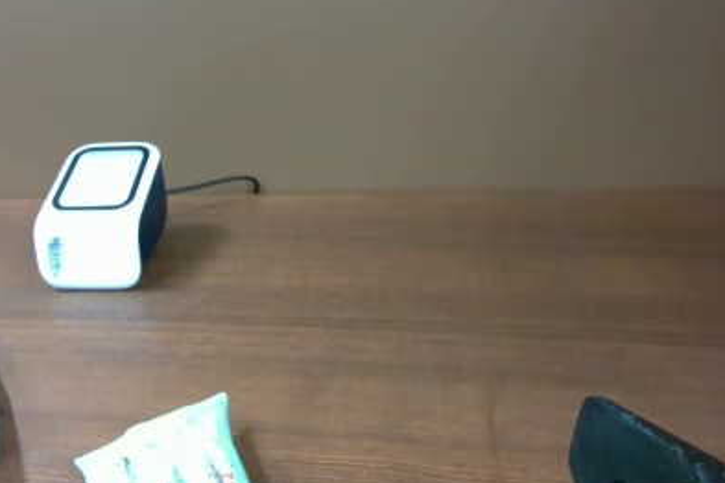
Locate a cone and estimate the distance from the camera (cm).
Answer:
The camera can't see the cone from here.
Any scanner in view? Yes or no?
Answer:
Yes.
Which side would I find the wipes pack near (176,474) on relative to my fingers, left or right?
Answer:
Hmm, left.
